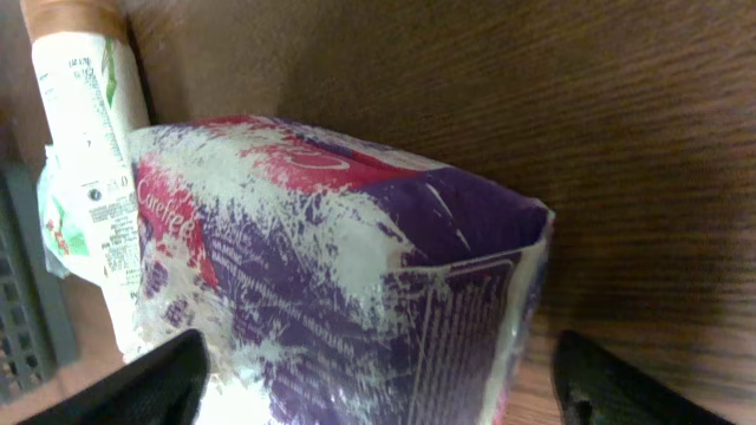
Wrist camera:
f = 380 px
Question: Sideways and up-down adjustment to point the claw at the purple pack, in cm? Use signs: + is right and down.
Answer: (-0.5, -3.6)

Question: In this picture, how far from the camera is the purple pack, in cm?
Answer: 6.7

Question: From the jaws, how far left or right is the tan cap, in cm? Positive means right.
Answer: -17.3

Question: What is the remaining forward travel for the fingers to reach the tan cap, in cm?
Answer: 15.6

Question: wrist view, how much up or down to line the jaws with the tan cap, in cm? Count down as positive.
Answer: -8.1

